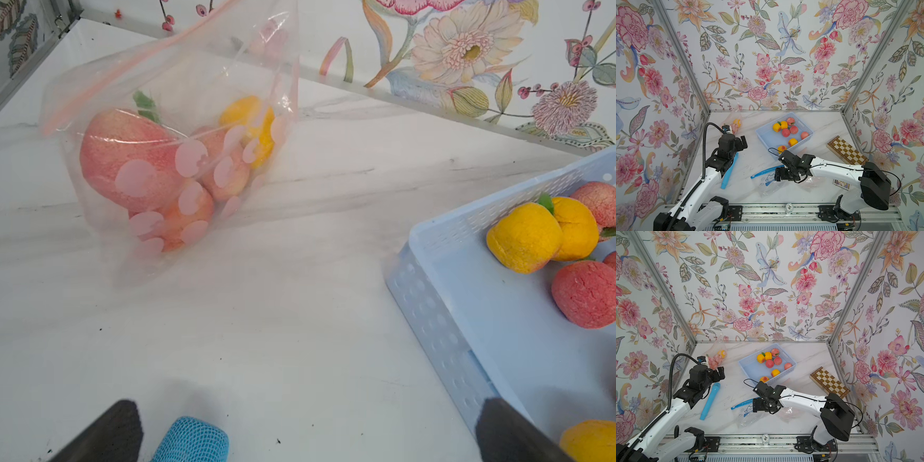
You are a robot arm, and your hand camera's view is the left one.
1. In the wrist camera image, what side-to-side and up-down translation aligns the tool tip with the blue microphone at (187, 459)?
left by 73 millimetres and down by 124 millimetres
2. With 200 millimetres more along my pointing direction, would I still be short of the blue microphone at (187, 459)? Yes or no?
no
